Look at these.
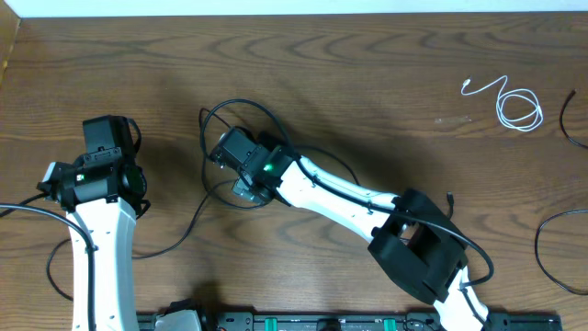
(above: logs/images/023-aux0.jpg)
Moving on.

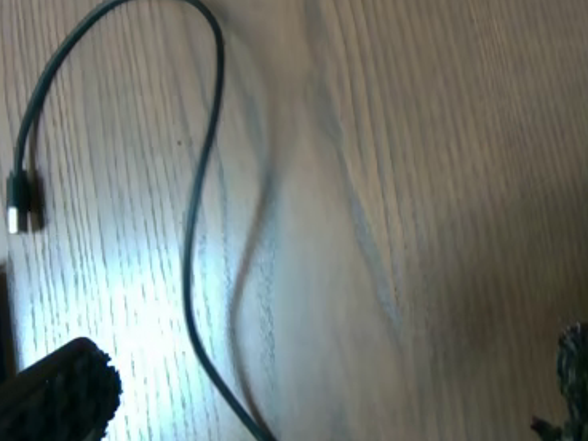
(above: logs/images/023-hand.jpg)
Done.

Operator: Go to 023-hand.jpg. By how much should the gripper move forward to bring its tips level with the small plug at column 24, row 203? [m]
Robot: ~0.173 m
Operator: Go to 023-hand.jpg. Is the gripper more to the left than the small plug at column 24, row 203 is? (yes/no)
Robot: no
